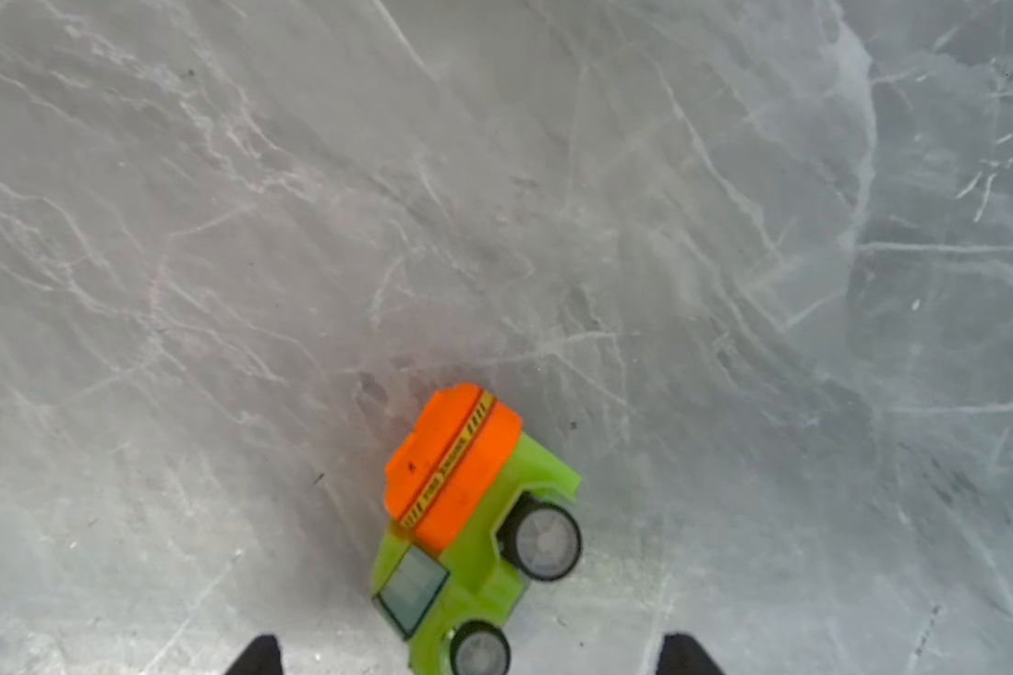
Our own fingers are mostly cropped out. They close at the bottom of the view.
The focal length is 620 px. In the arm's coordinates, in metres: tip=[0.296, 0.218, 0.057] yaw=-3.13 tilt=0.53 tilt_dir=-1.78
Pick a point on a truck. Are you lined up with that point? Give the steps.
Truck: at (476, 542)
Going straight down, the gripper lands at: (464, 617)
Offset right in the image ≈ 0.002 m
Offset up in the image ≈ 0.012 m
Image right, in the arm's axes = (cos(yaw), sin(yaw)) = (cos(-3.13), sin(-3.13)) = (-1.000, -0.012)
Image up, in the arm's axes = (-sin(yaw), cos(yaw)) = (0.012, -1.000)
Move = offset right × image right + offset up × image up = 0.002 × (-1.000, -0.012) + 0.012 × (0.012, -1.000) = (-0.002, -0.012) m
Target = tip + move = (0.296, 0.218) + (-0.002, -0.012) = (0.294, 0.206) m
Length of the move = √((-0.002)² + (-0.012)²) = 0.012 m
Lined up (within 0.02 m)? 0.012 < 0.02, so yes
